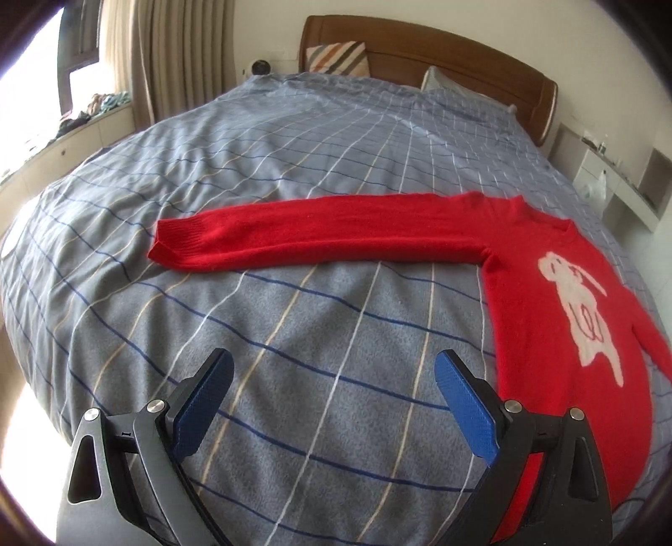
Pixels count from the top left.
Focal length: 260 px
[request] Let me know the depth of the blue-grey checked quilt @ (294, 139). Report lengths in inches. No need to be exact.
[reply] It's roughly 16 in from the lens.
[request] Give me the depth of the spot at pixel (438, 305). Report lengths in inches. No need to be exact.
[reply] Estimated at 8 in.
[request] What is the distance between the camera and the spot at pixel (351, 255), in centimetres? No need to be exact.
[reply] Depth: 21 cm.
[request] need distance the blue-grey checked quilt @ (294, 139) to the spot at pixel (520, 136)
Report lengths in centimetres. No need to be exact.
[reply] 127 cm or so.
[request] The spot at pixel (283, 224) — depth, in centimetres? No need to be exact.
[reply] It's 23 cm away.
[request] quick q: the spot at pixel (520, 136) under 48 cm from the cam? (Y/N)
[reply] N.
